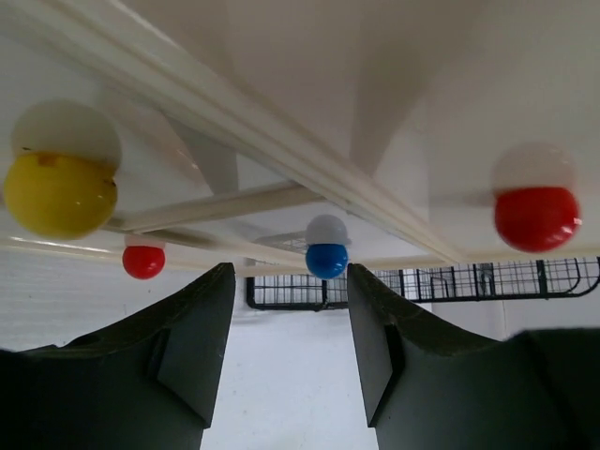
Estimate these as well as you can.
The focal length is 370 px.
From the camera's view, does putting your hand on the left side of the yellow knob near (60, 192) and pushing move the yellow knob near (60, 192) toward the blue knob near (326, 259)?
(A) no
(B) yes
B
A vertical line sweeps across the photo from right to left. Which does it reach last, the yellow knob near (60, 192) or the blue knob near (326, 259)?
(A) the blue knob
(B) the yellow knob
B
